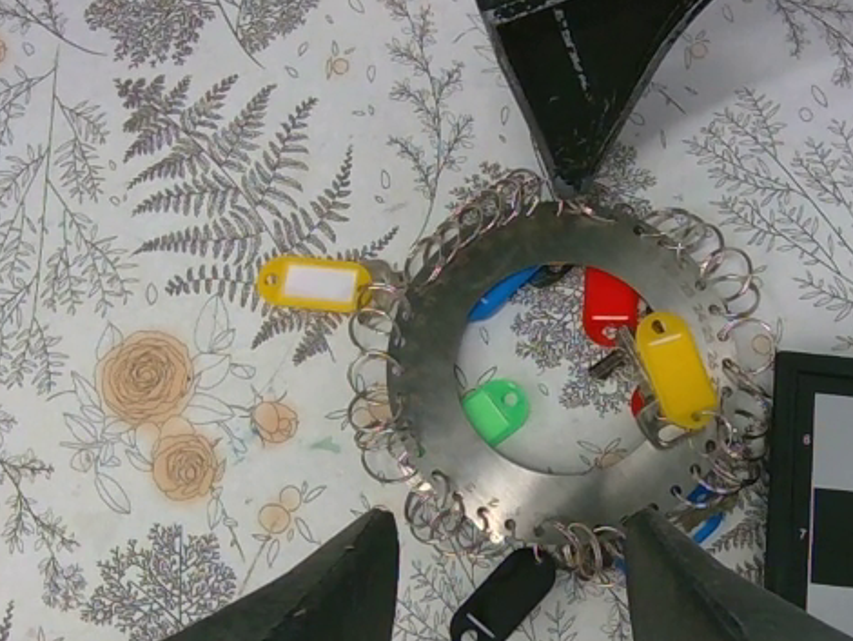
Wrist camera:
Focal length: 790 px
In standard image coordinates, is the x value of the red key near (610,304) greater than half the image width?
yes
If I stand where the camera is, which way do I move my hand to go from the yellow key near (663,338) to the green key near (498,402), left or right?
left
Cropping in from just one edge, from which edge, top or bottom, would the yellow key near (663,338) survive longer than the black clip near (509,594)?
bottom
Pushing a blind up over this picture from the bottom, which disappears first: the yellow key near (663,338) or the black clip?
the black clip
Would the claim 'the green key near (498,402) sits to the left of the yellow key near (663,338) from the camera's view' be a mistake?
no
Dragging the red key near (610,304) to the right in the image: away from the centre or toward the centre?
away from the centre
